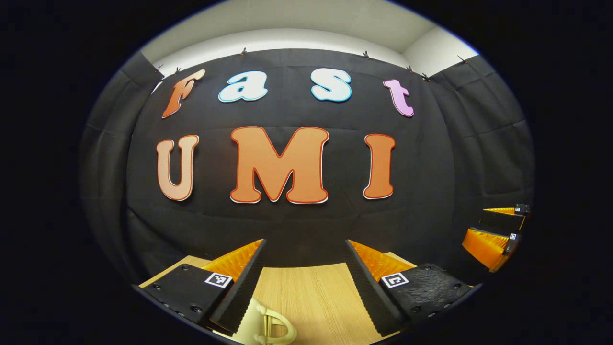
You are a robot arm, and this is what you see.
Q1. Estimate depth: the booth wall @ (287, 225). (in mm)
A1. 601 millimeters

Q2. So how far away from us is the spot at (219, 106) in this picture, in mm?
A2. 560 millimeters

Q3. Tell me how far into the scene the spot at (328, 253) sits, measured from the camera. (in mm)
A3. 638 millimeters

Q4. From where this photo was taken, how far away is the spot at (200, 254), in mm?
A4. 569 millimeters

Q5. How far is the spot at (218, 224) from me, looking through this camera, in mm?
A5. 565 millimeters

